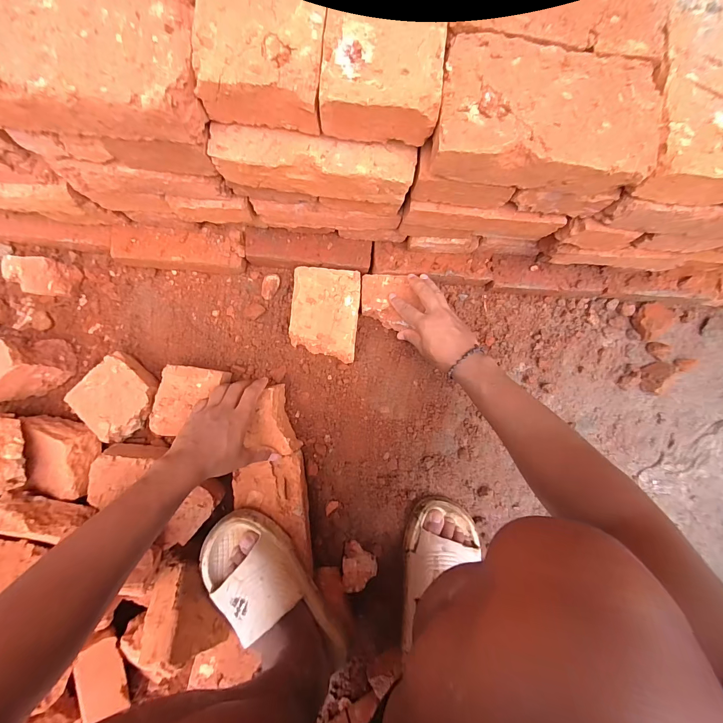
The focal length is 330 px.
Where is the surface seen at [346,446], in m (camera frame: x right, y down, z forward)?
(-0.025, 0.143, 0.565)

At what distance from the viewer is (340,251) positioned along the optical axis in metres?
0.525

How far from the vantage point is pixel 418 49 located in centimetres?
27.2

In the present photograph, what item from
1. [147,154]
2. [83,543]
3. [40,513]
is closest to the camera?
[83,543]

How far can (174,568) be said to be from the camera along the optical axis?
0.453m

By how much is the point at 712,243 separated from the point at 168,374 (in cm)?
75.9

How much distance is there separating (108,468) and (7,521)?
0.398 ft

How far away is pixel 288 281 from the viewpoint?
56.4 cm

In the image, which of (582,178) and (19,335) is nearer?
(582,178)

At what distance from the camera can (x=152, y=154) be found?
336mm

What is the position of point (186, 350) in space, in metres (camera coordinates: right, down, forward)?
(-0.294, -0.018, 0.561)

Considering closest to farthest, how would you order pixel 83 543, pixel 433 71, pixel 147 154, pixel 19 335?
1. pixel 433 71
2. pixel 83 543
3. pixel 147 154
4. pixel 19 335

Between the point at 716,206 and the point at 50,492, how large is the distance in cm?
89.7

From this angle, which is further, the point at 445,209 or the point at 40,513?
the point at 40,513

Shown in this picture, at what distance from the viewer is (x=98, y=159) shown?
352 mm

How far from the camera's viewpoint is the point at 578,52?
0.292m

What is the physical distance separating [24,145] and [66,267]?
0.827ft

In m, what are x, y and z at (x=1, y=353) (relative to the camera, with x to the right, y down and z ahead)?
(-0.478, -0.011, 0.443)

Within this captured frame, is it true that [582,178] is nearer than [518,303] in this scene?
Yes

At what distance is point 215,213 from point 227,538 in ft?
1.454

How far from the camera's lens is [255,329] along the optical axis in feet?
1.834

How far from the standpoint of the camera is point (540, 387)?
58.3 cm

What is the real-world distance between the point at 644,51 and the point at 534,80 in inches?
4.08
